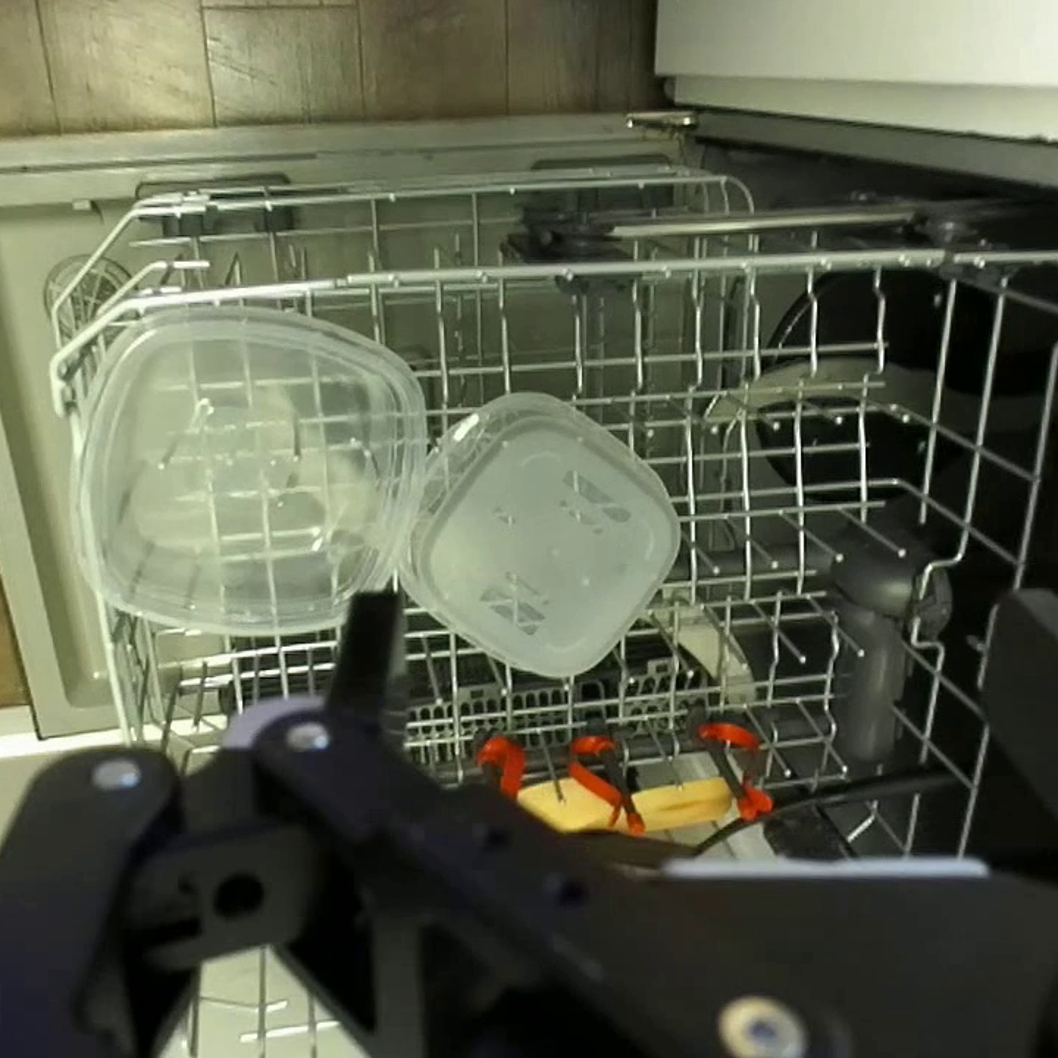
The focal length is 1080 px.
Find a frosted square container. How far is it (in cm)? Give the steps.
Location: (548, 537)
Endpoints: (463, 636), (607, 431)
Size in the image = sqrt((607 - 463)^2 + (636 - 431)^2) = 251 px
True size: about 15.2 cm
Depth = focal length * true size / size in the image = 1080 * 15.2 / 251 = 65.4 cm
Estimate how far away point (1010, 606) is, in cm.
15.3
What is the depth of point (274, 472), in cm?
64.2
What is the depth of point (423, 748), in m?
0.811
